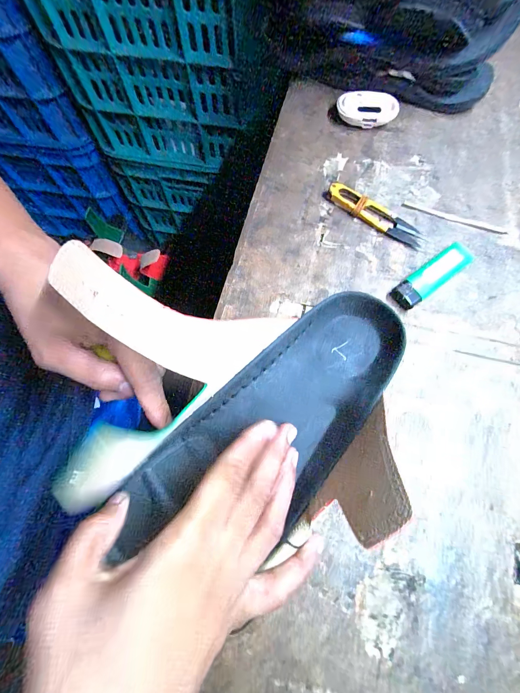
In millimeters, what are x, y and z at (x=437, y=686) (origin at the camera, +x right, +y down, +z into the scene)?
(106, 204, 184)

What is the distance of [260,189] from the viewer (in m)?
0.310

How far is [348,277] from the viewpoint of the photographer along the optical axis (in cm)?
27.6

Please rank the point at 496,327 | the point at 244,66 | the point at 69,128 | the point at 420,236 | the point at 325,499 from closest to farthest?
1. the point at 325,499
2. the point at 496,327
3. the point at 420,236
4. the point at 244,66
5. the point at 69,128

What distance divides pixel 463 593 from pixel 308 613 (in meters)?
0.101

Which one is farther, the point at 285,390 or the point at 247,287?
the point at 247,287

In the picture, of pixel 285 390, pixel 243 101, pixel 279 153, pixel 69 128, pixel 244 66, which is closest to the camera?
pixel 285 390

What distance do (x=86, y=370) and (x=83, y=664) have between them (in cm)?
15.2

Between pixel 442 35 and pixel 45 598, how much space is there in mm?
496

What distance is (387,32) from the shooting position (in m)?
0.294

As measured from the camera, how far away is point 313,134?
33.3 cm

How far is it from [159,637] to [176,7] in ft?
1.964

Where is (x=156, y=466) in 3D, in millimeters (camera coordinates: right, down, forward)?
(-71, 83, 212)

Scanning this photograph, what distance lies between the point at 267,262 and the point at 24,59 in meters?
0.537

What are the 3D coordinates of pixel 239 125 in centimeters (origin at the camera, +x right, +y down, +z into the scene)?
(-3.3, -35.9, 50.1)

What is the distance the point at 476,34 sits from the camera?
11.10 inches

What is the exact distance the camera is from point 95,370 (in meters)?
0.215

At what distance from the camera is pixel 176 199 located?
0.681 meters

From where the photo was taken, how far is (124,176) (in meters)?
0.642

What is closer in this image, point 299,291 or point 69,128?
point 299,291

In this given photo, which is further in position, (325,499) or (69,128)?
(69,128)

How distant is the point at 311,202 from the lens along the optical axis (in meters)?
0.302

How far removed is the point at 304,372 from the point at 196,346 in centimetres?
8.9
